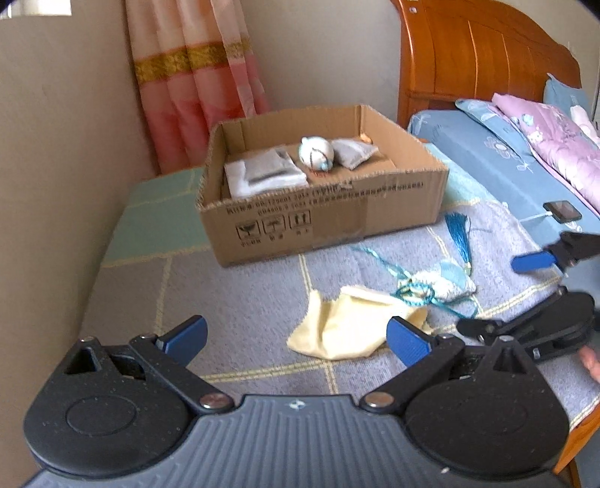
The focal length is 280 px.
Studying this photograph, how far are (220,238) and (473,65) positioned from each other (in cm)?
129.9

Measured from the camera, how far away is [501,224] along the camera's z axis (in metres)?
0.287

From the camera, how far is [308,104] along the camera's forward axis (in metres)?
1.046

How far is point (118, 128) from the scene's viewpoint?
17.16 inches

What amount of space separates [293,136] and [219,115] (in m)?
0.310

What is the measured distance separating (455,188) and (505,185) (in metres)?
0.422

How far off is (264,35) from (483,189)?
93.9 cm

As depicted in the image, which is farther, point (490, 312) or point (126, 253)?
point (126, 253)

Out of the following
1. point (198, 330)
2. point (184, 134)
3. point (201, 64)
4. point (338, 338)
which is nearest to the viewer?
point (198, 330)

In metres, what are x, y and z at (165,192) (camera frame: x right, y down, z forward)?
(-0.209, -0.096, 0.402)

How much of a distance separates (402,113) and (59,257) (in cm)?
121.7

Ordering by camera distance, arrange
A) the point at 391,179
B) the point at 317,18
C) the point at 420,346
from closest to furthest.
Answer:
the point at 420,346
the point at 391,179
the point at 317,18

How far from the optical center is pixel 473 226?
29.4cm

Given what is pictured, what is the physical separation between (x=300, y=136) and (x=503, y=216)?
1.121 ft

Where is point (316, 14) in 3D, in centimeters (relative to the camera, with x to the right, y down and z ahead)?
(7.6, -91.2, 77.7)

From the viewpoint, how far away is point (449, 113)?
914mm

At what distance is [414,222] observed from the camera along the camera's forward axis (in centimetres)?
29.1

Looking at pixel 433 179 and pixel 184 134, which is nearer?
pixel 433 179

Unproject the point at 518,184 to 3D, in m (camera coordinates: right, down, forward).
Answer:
(0.612, -0.188, 0.574)

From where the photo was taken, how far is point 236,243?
26.1 cm

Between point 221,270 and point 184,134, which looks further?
point 184,134

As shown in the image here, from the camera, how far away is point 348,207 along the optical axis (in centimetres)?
25.8

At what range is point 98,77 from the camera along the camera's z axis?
336mm
